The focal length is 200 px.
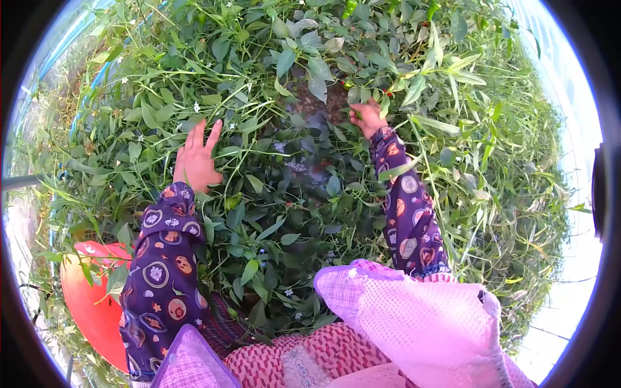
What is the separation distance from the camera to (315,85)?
1.030 ft

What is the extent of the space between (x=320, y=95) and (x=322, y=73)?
1.62 inches

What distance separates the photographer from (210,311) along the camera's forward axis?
23.4 cm

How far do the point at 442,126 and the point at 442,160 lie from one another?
0.072m

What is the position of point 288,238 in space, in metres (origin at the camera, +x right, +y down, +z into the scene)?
(-0.029, 0.082, 0.345)

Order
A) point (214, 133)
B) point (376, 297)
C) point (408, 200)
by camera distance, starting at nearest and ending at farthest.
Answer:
1. point (376, 297)
2. point (408, 200)
3. point (214, 133)

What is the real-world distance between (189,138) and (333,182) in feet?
1.003

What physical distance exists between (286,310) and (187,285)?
28.9 centimetres

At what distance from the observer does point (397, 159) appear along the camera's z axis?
35.9cm

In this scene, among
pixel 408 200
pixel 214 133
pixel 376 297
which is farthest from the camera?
pixel 214 133

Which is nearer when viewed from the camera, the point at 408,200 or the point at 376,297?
the point at 376,297

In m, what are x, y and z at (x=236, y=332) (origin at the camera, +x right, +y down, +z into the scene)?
(-0.121, 0.247, 0.270)

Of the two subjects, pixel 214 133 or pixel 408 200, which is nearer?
pixel 408 200

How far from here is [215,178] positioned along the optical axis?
0.347m

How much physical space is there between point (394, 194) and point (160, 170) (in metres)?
0.474

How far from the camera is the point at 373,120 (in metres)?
0.403

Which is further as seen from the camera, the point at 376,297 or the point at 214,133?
the point at 214,133

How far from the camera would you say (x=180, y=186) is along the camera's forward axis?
0.873 feet

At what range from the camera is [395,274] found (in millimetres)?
115

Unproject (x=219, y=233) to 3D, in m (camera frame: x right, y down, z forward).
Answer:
(-0.147, 0.070, 0.313)

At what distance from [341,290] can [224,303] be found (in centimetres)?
23.5

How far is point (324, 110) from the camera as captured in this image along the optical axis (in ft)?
2.177

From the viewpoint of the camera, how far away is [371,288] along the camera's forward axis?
0.143m
